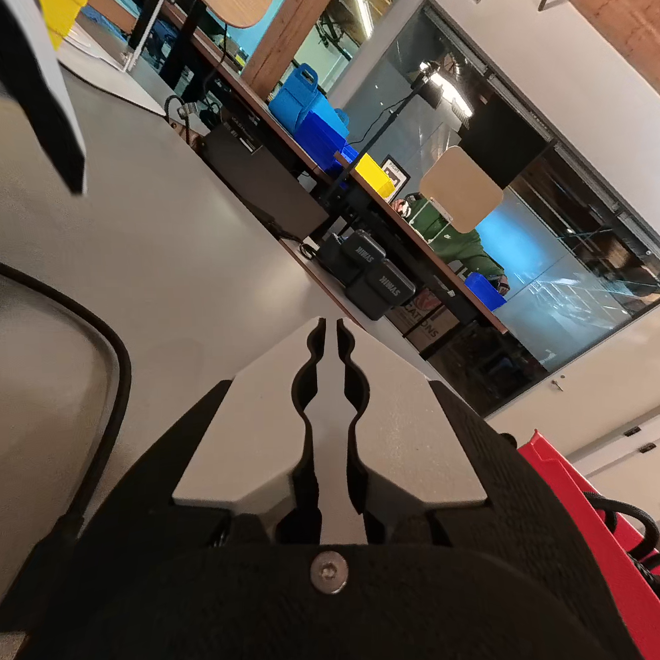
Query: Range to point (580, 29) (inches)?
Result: 116.6 inches, roughly.
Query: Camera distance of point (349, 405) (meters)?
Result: 0.289 meters or so.
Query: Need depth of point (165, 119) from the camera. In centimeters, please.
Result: About 50.3 centimeters.
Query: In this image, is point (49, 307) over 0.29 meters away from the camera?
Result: no
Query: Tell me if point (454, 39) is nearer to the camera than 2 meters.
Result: no
